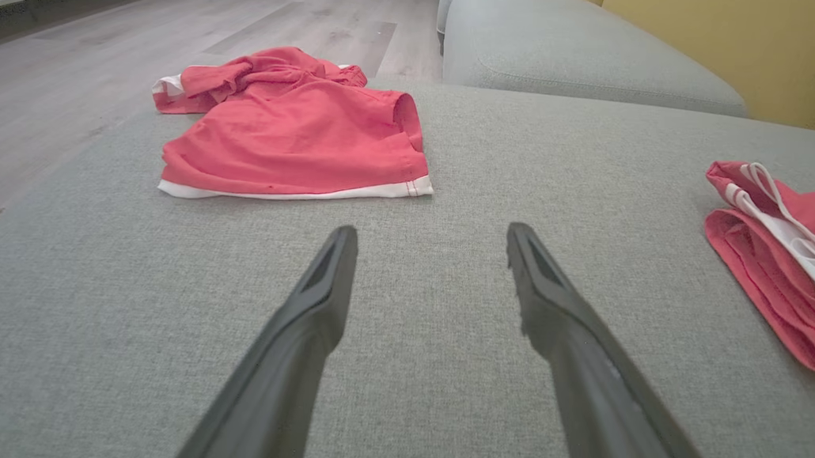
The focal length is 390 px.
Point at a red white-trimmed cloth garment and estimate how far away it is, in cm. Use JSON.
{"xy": [301, 137], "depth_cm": 29.0}
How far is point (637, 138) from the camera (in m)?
0.381
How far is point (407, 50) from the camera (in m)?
1.926
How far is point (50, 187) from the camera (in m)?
0.272
